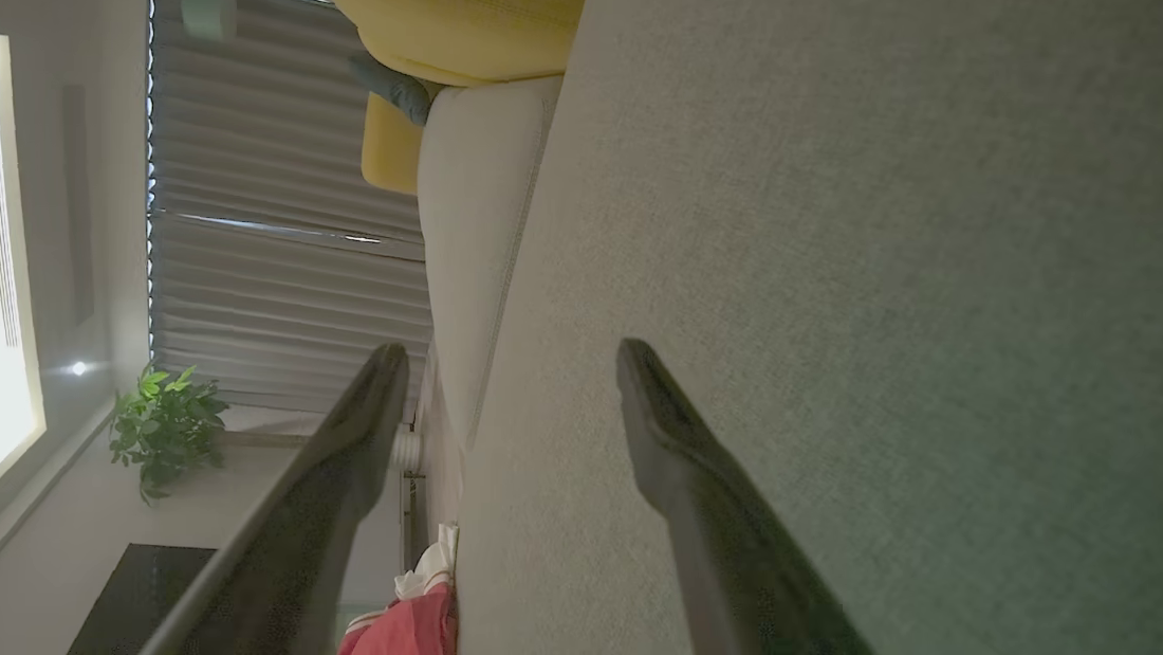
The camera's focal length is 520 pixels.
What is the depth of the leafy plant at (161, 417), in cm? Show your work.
Actual size ~ 65.2 cm
Opposite edges: (139, 379), (191, 469)
Size in pixels = sqrt((191 - 139)**2 + (469 - 379)**2) = 104 px
Distance = focal length * actual size / size in pixels = 520 * 65.2 / 104 = 326.0 cm
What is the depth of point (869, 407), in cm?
12.2
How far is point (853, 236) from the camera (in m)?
0.13
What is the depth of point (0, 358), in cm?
266.3
